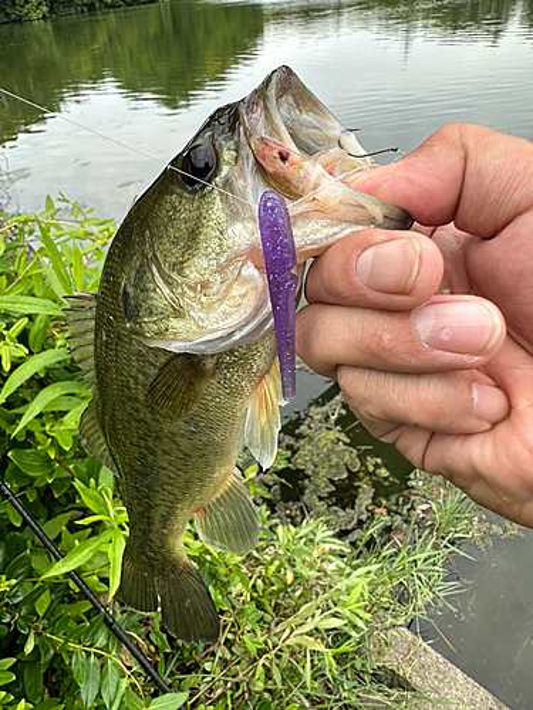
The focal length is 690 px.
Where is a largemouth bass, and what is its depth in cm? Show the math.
Pixel: (206, 331)
Endpoints: (134, 608), (283, 67)
Span in pixels = sqrt((283 - 134)^2 + (608 - 67)^2) = 561 px
True span ≈ 16.6 cm
Distance from the camera = focal length * true span / span in pixels = 690 * 16.6 / 561 = 20.4 cm
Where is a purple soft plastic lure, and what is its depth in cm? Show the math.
Pixel: (280, 281)
Endpoints: (272, 192), (290, 399)
Span in pixels = sqrt((290 - 272)^2 + (399 - 192)^2) = 208 px
True span ≈ 4.9 cm
Distance from the camera = focal length * true span / span in pixels = 690 * 4.9 / 208 = 16.3 cm
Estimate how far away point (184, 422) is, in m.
0.218
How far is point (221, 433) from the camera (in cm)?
22.2
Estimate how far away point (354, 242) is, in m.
0.188
